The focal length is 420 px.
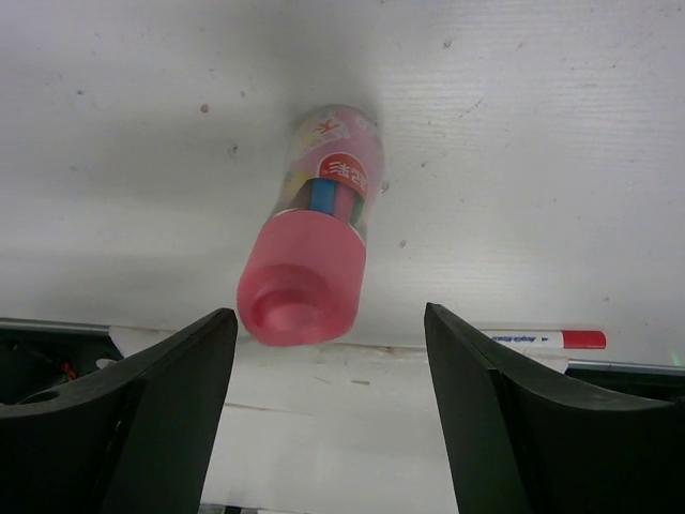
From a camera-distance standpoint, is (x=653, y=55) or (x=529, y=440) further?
(x=653, y=55)

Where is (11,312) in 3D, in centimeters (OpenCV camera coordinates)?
(-31.1, 4.9, 39.0)

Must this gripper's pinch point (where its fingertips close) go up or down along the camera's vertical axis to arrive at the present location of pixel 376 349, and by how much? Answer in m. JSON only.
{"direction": "down", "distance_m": 0.058}

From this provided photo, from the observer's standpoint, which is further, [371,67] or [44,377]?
[44,377]

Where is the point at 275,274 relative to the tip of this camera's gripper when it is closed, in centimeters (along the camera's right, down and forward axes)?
(-1.8, -1.4, -0.8)

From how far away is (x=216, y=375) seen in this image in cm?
12.6

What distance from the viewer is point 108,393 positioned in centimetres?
7.5

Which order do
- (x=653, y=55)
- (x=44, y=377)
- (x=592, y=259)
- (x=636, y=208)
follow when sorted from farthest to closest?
1. (x=44, y=377)
2. (x=592, y=259)
3. (x=636, y=208)
4. (x=653, y=55)

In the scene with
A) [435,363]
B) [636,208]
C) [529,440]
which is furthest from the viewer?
[636,208]

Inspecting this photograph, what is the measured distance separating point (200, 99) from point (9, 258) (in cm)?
23.7

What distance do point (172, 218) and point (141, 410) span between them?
0.230m

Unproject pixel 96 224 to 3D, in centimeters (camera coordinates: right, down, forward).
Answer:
(-17.8, -2.6, 30.1)

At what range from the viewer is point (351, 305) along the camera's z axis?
149 mm

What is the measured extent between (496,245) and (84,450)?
0.845ft

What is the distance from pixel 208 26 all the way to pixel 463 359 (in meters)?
0.195

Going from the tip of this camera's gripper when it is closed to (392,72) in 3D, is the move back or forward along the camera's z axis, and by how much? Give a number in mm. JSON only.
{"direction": "forward", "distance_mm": 60}

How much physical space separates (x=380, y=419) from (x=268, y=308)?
1.129 ft

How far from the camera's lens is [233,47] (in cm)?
20.8

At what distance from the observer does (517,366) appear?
0.289 ft

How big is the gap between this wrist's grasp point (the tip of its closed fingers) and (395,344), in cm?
22.3

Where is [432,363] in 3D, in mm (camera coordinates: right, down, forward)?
(29, 34, 138)

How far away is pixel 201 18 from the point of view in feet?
0.657

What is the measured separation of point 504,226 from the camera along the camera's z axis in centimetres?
26.5

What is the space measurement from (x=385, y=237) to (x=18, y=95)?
0.757ft

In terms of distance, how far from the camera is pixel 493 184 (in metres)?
0.246

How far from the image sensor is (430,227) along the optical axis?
27.2cm
